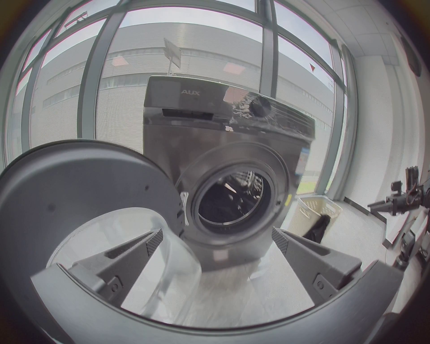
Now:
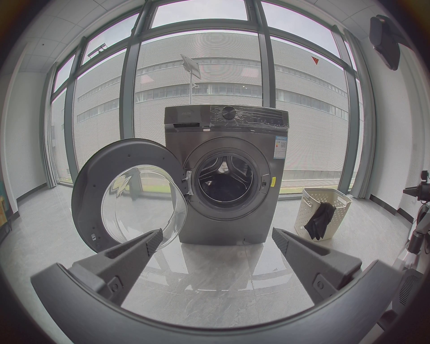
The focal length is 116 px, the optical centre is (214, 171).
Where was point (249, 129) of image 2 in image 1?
[278, 135]
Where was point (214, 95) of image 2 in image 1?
hidden
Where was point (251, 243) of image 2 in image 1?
[250, 261]
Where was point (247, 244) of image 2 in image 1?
[246, 262]
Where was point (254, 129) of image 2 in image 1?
[282, 137]
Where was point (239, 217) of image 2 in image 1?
[245, 241]
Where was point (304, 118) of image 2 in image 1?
hidden
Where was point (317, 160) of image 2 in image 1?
hidden
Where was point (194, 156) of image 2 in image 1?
[195, 170]
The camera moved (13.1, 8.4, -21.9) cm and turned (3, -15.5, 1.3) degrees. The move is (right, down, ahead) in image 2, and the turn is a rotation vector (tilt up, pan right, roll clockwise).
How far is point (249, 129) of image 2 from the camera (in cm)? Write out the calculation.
Match in image 1: (278, 135)
Lens distortion: too large to triangulate
Depth ≈ 48.9 cm
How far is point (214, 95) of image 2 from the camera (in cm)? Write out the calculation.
Match in image 1: hidden, so can't triangulate
Depth ≈ 101.7 cm
